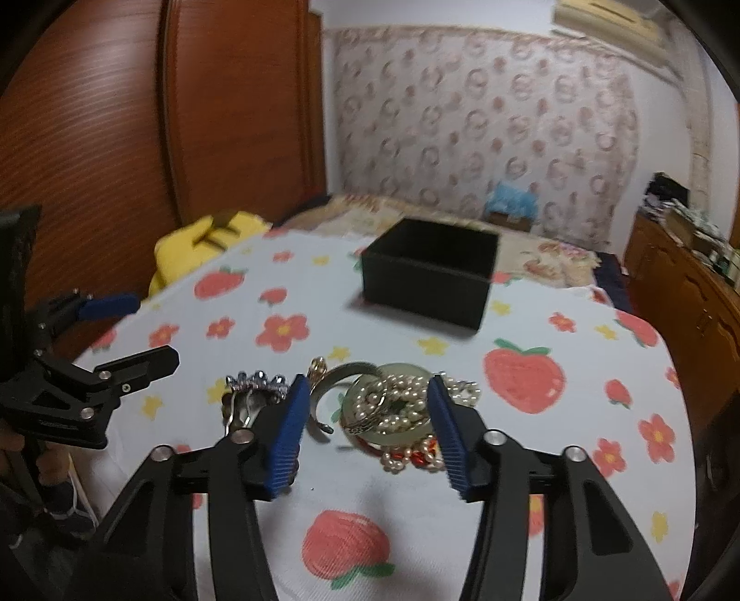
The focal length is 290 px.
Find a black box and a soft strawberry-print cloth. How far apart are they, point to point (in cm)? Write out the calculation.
Black box: at (430, 272), depth ~ 25.1 cm
Soft strawberry-print cloth: at (532, 370), depth ~ 21.9 cm
Difference in the image plane ~ 12.5 cm
Depth difference = 25.1 - 21.9 = 3.2 cm
Distance = sqrt(difference in the image plane**2 + depth difference**2) = sqrt(12.5**2 + 3.2**2) = 12.9 cm
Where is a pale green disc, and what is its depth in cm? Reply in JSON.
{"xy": [393, 416], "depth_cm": 18.1}
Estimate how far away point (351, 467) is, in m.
0.164
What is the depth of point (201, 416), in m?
0.190
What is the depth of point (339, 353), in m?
0.248
